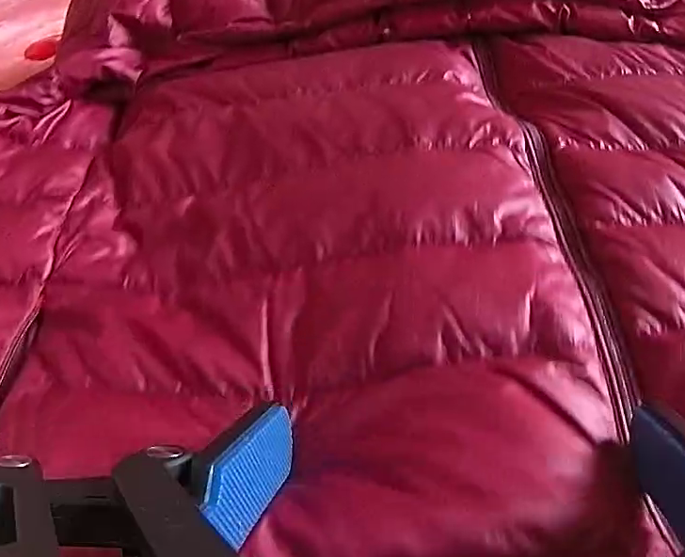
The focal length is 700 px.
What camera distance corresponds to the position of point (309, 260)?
187 mm

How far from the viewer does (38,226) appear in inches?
8.52

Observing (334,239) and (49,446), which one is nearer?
(49,446)

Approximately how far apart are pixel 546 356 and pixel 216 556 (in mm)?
99

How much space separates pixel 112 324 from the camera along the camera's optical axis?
7.26 inches

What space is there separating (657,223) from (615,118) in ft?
0.201

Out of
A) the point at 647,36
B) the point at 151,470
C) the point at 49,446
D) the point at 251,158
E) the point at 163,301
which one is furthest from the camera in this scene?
the point at 647,36

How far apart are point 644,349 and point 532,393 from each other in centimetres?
3.2

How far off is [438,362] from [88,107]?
0.654ft

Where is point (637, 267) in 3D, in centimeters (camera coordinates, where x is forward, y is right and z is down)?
(16.7, 7.6, -0.2)

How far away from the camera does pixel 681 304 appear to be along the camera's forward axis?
6.15 inches

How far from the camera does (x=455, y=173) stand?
0.206 metres

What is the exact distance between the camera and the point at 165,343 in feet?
0.584

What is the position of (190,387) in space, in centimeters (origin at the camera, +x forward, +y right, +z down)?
(16.8, -3.8, 2.7)

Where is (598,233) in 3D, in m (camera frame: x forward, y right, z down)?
(0.180, 0.070, -0.012)

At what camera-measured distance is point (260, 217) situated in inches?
8.02

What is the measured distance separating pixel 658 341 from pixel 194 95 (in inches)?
7.79

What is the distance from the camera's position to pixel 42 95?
0.912ft

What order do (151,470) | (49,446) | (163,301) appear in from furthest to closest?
(163,301)
(49,446)
(151,470)

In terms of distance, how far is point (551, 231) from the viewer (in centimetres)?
18.5

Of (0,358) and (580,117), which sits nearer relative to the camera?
(0,358)

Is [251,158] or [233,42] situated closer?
[251,158]

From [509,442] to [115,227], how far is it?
144 mm
